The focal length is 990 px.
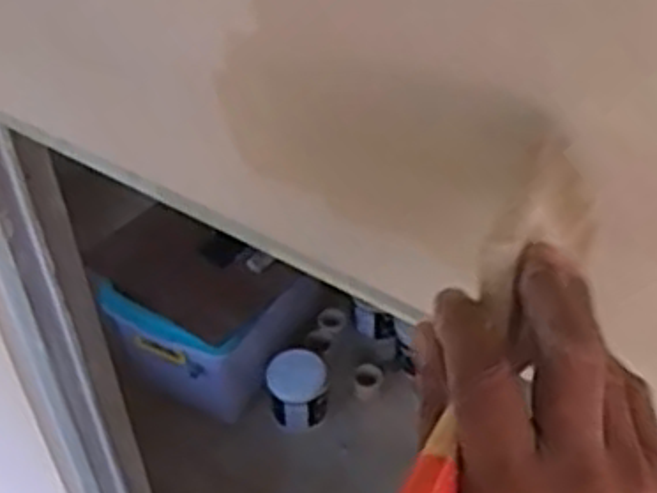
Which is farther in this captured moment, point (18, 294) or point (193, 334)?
point (193, 334)

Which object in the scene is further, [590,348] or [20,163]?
[20,163]

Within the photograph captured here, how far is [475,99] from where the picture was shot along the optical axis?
46.4 cm

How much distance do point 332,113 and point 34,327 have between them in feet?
1.979

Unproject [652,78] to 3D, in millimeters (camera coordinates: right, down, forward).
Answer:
(129, -67, 396)

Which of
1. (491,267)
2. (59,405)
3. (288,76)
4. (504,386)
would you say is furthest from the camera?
(59,405)

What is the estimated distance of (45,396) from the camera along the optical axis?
111.4 centimetres

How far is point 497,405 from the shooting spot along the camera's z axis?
33.0cm

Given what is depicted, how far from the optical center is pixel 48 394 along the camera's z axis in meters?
1.115

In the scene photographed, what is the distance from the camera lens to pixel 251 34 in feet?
1.706

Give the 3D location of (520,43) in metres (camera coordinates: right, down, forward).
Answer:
(0.082, -0.087, 0.426)

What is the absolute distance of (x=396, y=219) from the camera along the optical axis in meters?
0.562

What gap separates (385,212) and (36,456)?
65.14 inches

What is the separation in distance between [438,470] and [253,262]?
2.504m

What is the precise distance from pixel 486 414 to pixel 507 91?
0.569 feet

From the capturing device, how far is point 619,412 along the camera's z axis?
34.2 cm

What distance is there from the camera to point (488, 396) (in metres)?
0.331

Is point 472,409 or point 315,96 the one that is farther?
point 315,96

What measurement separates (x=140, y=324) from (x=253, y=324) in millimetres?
328

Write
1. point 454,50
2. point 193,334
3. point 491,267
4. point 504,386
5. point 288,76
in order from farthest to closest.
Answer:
point 193,334 > point 288,76 > point 454,50 > point 491,267 > point 504,386

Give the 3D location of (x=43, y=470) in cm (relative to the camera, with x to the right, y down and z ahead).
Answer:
(-60.3, 47.4, 207.2)

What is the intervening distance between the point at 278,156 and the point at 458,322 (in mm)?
256

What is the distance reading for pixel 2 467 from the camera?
200.9 cm
